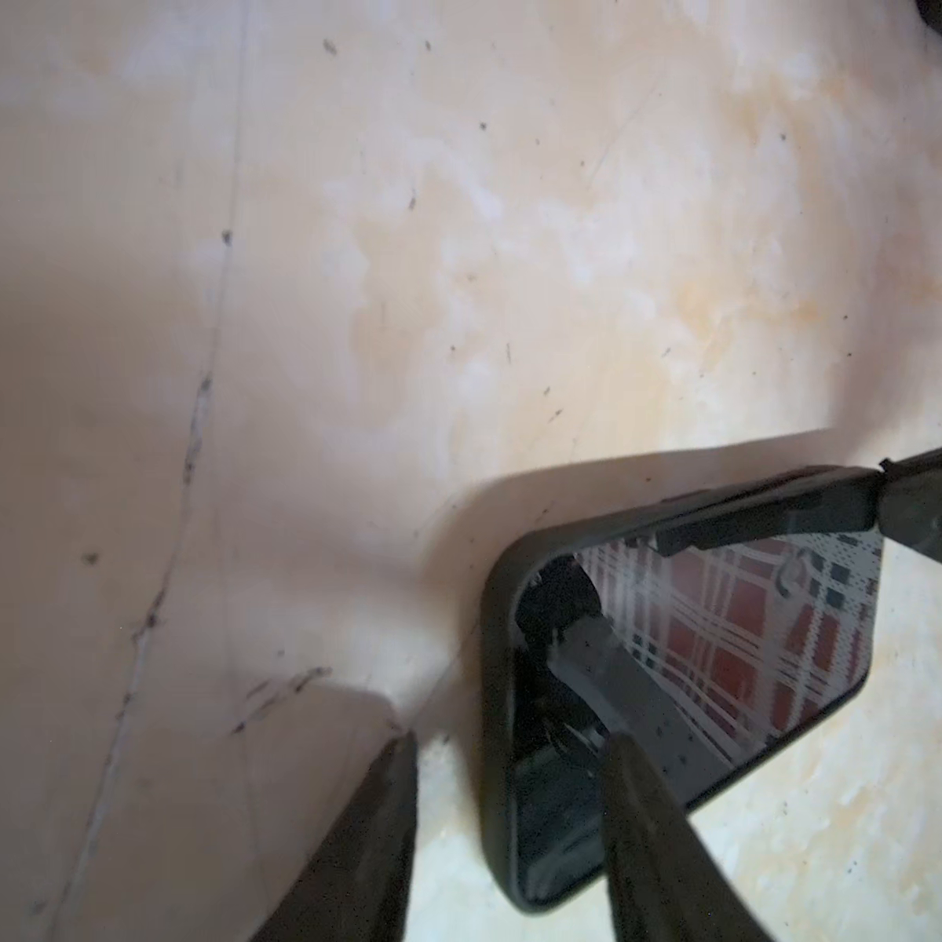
the phone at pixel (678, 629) L-R distance from jaws (cm; count left as positive): -4.1
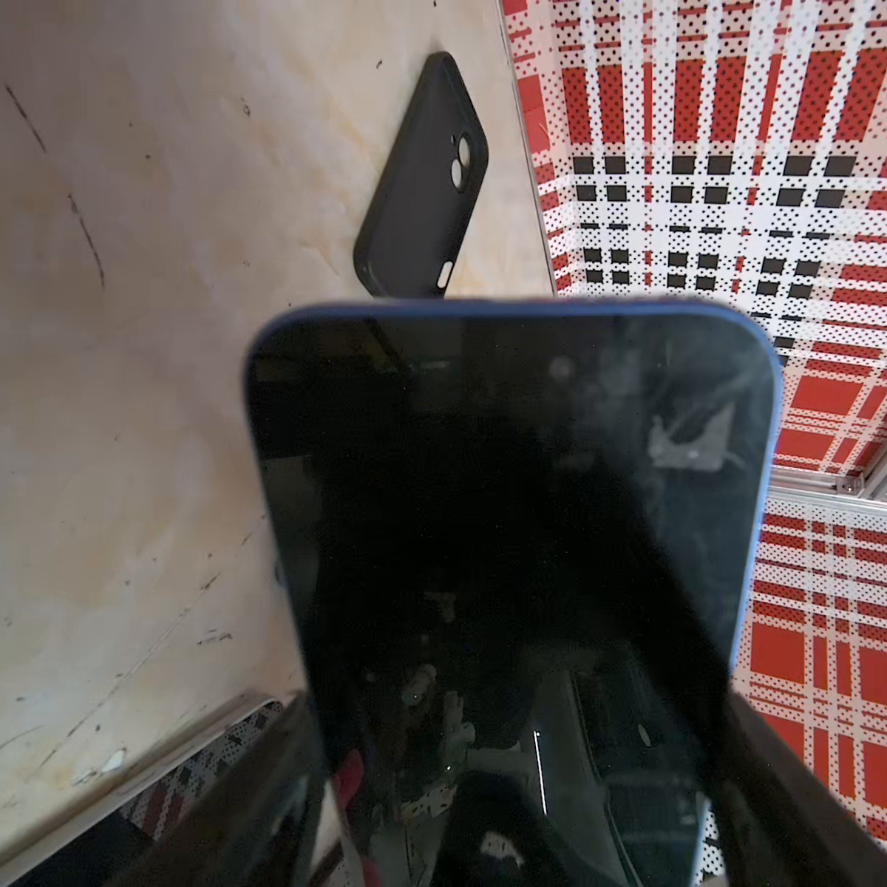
the black phone case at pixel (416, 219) L-R distance from jaws (cm; positive means left): +5.6
